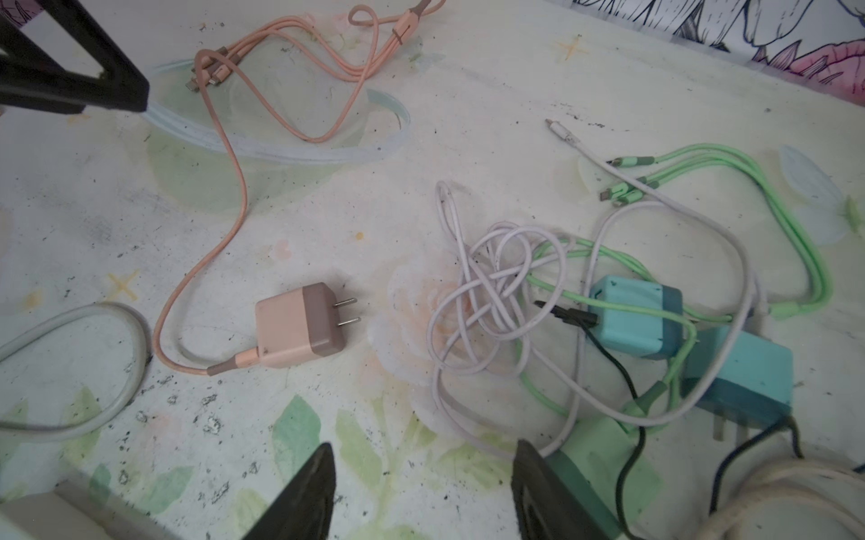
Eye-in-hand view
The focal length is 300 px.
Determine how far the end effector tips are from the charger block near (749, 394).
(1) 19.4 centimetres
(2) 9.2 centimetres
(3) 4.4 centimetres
1
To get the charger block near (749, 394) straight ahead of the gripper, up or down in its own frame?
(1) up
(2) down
2
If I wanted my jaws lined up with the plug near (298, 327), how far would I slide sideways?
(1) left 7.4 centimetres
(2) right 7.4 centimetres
1
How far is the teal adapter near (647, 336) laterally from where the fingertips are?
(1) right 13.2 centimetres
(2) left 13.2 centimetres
1
